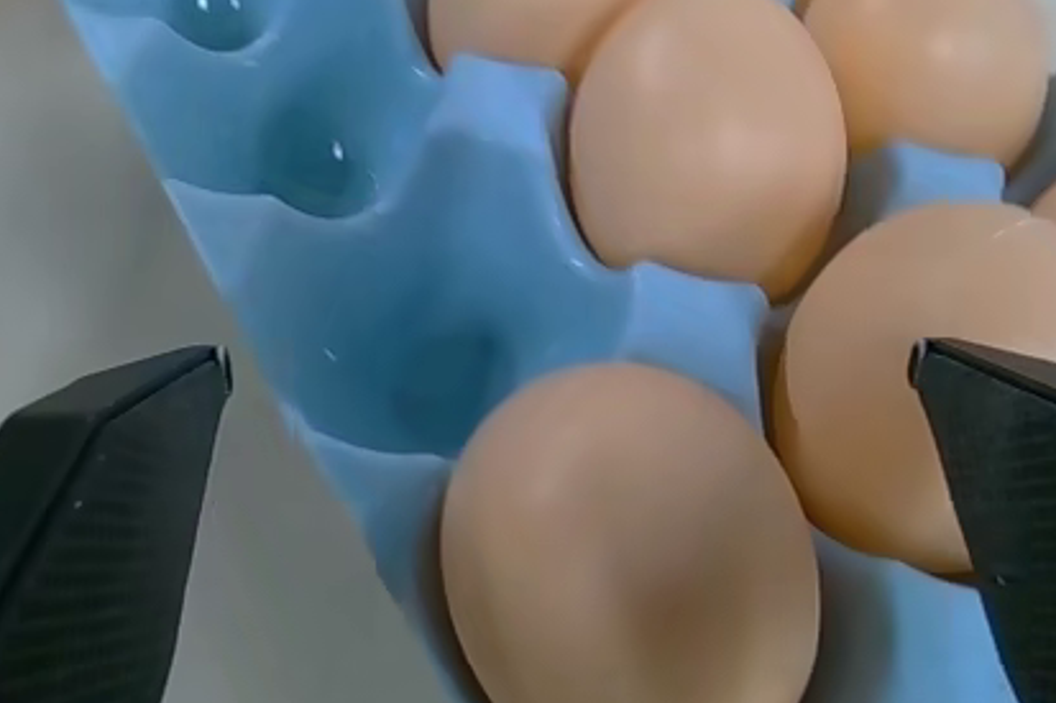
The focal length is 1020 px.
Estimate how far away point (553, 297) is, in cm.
14.8
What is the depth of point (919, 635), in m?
0.110
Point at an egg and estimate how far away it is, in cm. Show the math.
Position in the image: (627, 579)
Opposite edges: (475, 670), (792, 489)
Size in pixels = sqrt((792 - 475)^2 + (670 - 489)^2) = 365 px
Real size: about 3.9 cm
Depth = focal length * real size / size in pixels = 1020 * 3.9 / 365 = 10.9 cm
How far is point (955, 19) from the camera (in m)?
0.160
